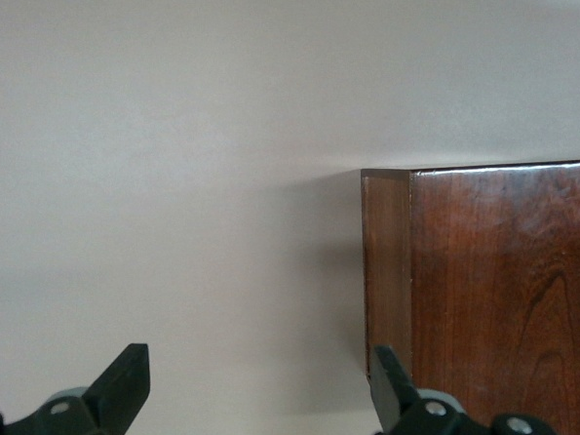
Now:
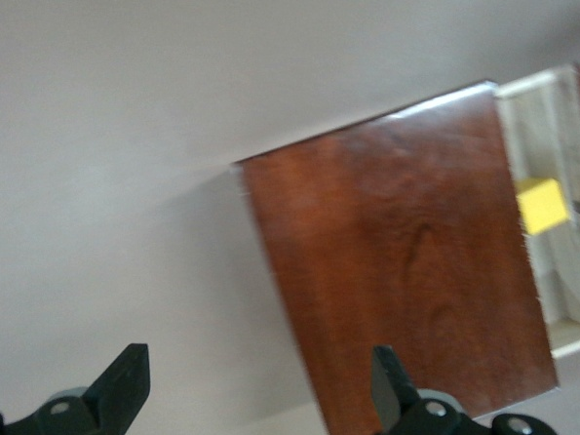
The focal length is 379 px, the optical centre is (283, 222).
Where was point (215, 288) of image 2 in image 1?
[299, 278]
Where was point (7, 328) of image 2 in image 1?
[93, 264]
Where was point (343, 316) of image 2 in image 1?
[461, 336]
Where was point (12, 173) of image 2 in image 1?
[144, 120]
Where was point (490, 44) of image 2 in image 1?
out of view
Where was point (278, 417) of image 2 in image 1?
[319, 417]
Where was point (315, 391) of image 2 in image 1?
hidden
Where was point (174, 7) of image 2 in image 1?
[341, 9]
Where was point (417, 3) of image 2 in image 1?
[561, 65]
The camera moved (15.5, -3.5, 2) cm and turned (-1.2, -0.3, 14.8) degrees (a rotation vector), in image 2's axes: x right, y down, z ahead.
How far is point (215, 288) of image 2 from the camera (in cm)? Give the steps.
In image 1: (299, 278)
Lens distortion: small
Without the rotation = (299, 278) rotated by (1.2, 0.3, -14.8) degrees = (314, 264)
Shift in x = 314 - 215 = 99 px
Pixels from centre = 314 - 283 = 31 px
Depth = (focal length × move right - pixels from centre × move ahead) / shift = (379 × 15.5 - 31 × 2) / 99 = (5874.5 - 62) / 99 = 5812.5 / 99 = 58.7 cm
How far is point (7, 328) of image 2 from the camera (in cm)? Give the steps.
In image 1: (93, 264)
Lens distortion: small
Without the rotation = (93, 264) rotated by (1.2, 0.3, -14.8) degrees = (112, 303)
Shift in x = 112 - 7 = 105 px
Pixels from centre = 112 - 283 = -171 px
Depth = (focal length × move right - pixels from centre × move ahead) / shift = (379 × 15.5 - (-171) × 2) / 105 = (5874.5 - (-342)) / 105 = 6216.5 / 105 = 59.2 cm
